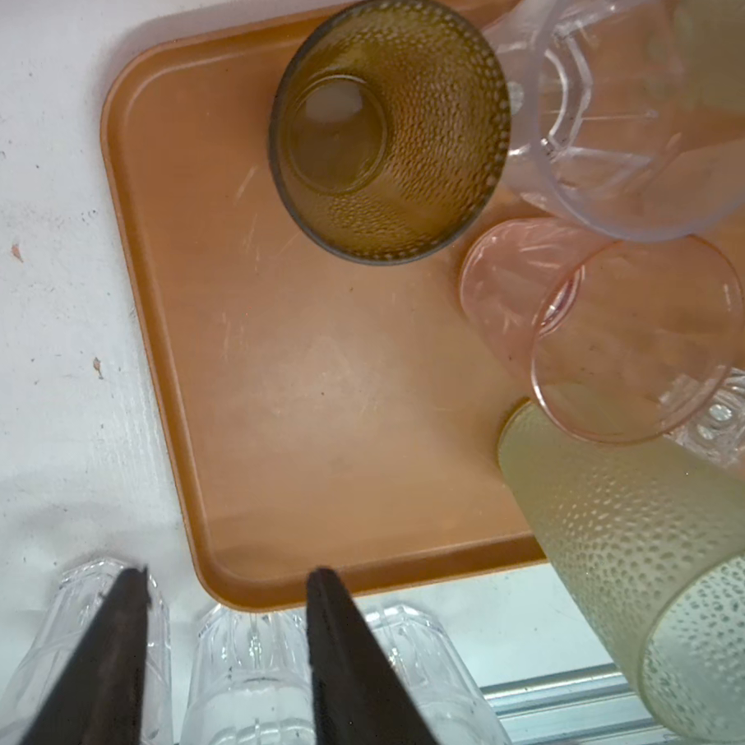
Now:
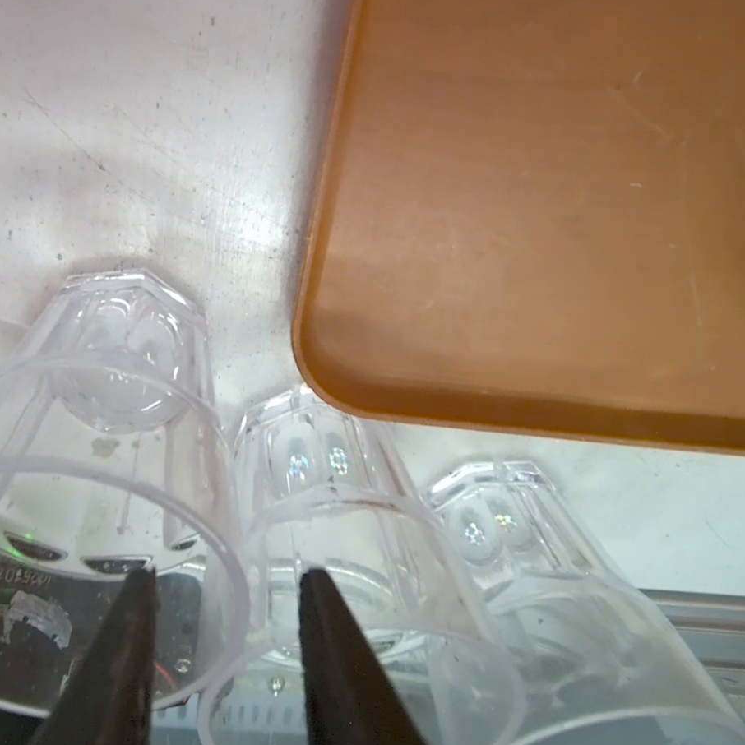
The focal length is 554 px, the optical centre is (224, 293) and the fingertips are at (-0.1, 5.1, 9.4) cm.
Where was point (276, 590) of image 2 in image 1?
out of view
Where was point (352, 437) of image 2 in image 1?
[262, 628]
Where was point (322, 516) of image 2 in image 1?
[244, 690]
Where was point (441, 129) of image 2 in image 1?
[238, 440]
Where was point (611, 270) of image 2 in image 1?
[377, 478]
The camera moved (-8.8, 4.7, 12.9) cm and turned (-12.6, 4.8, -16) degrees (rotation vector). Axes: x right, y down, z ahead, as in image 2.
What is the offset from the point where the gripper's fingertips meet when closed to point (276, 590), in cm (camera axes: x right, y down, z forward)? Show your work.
Match in image 1: out of view, so can't triangulate
Depth ≈ 14.0 cm
Right of the camera ≈ 1.3 cm
Down from the camera ≈ 7.0 cm
Offset = (right, down, depth) − fingertips = (1.3, 7.0, 14.0) − (-0.1, 5.1, 9.4) = (1.4, 1.9, 4.6) cm
Is that point where the fingertips would close? no
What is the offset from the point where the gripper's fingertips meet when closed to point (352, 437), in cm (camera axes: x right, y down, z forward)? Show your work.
Match in image 1: (262, 628)
Lens distortion: small
Without the rotation = (262, 628) rotated by (12.6, -4.8, 16) degrees = (145, 473)
Parallax in x = 145 − 352 = -207 px
Pixels from centre = 145 − 224 = -79 px
Depth = (focal length × move right − pixels from centre × move ahead) / parallax = (554 × (-8.8) − (-79) × 12.9) / (-207) = (-4875.2 − (-1019.1)) / (-207) = -3856.1 / (-207) = 18.6 cm
Right of the camera ≈ 4.3 cm
Down from the camera ≈ 4.5 cm
Offset = (right, down, depth) − fingertips = (4.3, 4.5, 18.6) − (-0.1, 5.1, 9.4) = (4.4, -0.6, 9.2) cm
Is that point where the fingertips would close? no
